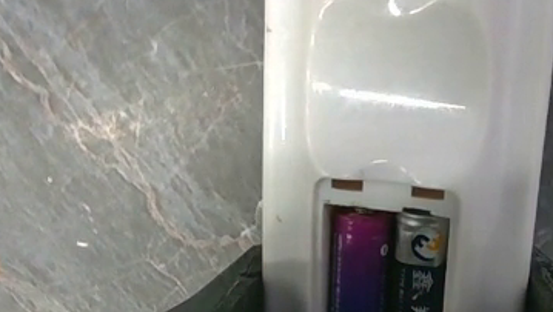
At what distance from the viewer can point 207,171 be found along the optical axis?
151 mm

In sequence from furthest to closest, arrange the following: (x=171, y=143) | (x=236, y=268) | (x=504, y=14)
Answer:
(x=171, y=143)
(x=236, y=268)
(x=504, y=14)

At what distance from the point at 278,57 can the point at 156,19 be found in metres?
0.038

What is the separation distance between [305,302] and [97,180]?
0.061m

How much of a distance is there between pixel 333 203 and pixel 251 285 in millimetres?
20

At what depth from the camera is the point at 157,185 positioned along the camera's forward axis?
0.155 metres

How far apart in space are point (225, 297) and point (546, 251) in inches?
3.09

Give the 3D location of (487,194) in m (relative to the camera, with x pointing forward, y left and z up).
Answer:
(0.106, -0.035, -0.006)

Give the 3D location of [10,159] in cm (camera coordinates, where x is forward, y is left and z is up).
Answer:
(15.7, 5.7, -0.1)

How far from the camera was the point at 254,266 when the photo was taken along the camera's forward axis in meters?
0.128

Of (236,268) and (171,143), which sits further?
(171,143)

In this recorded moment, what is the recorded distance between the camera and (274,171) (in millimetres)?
118

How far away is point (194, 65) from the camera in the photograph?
0.469ft

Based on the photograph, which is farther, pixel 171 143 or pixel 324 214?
pixel 171 143

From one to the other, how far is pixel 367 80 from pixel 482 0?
0.072 feet

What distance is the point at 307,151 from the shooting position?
0.114 meters

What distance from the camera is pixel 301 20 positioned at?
0.109m

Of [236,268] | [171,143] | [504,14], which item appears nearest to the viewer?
[504,14]

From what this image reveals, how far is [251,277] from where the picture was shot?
4.75 inches

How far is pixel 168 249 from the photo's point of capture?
0.160 metres

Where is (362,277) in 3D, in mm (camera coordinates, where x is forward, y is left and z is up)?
(115, -15, -21)

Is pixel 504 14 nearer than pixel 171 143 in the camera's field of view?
Yes

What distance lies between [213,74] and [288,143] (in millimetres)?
35
